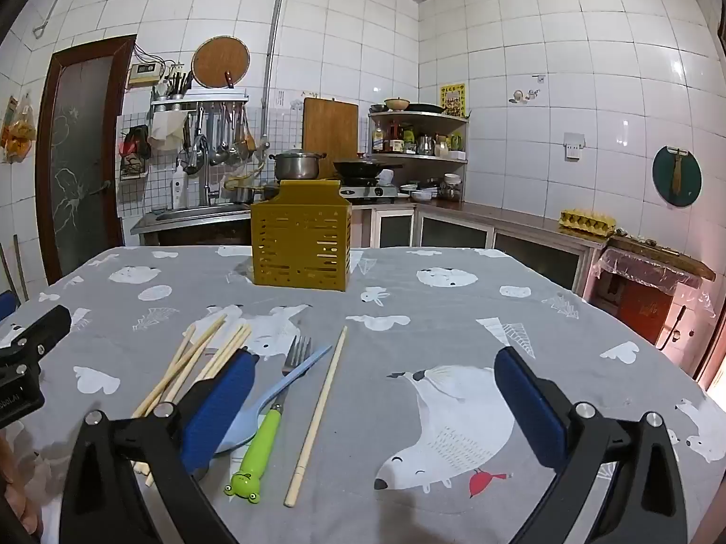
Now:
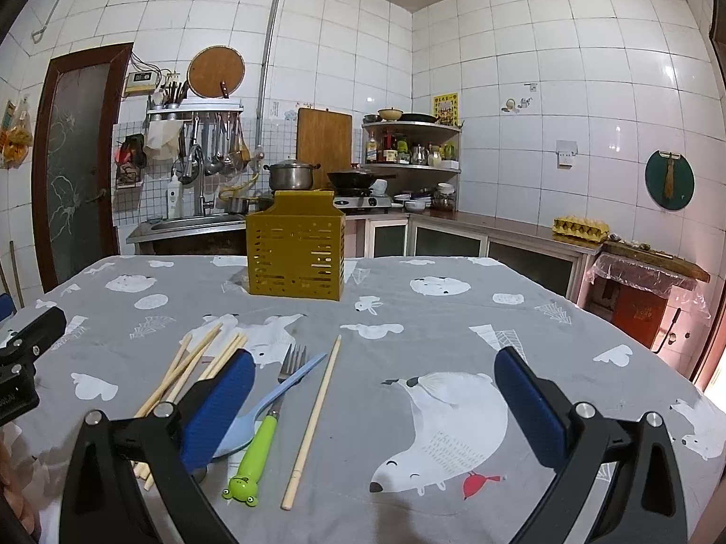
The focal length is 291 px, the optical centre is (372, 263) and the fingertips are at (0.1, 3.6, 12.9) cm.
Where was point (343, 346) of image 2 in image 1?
[348, 337]
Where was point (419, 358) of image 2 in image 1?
[425, 351]
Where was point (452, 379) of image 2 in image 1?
[459, 373]
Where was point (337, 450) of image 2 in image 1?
[341, 445]
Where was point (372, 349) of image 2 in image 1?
[378, 340]
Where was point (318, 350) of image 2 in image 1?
[323, 342]
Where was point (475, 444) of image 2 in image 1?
[482, 440]
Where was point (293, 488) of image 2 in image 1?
[297, 484]
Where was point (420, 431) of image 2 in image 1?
[426, 426]
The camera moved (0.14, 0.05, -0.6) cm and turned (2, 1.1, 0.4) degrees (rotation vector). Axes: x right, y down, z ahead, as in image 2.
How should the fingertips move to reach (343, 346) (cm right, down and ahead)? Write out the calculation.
Match in image 1: (348, 337)
Lens distortion: small
With the camera's turn undone = (348, 337) rotated by (-2, -1.1, -0.4) degrees = (343, 348)
Parallax in y = 348 - 346 = 2 px, too small to triangulate
Estimated depth ≈ 31.8 cm
Right of the camera ≈ -3.3 cm
Down from the camera ≈ 9.3 cm
Offset = (right, down, depth) - fingertips = (-3.3, 9.3, 31.8) - (0.1, 3.6, 12.9) = (-3.4, 5.7, 18.9) cm
Would closing now pinch that exact spot? no
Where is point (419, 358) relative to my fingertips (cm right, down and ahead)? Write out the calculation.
Match in image 1: (425, 351)
Lens distortion: small
With the camera's turn undone = (425, 351) rotated by (-2, -1.1, -0.4) degrees = (420, 362)
Parallax in y = 362 - 358 = 4 px, too small to triangulate
Estimated depth ≈ 29.7 cm
Right of the camera ≈ 4.9 cm
Down from the camera ≈ 10.2 cm
Offset = (right, down, depth) - fingertips = (4.9, 10.2, 29.7) - (0.1, 3.6, 12.9) = (4.8, 6.6, 16.8) cm
Would closing now pinch that exact spot? no
